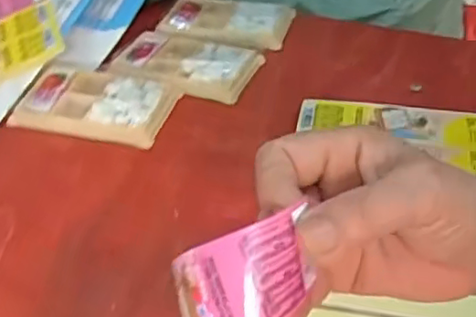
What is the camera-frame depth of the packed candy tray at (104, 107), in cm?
55.2
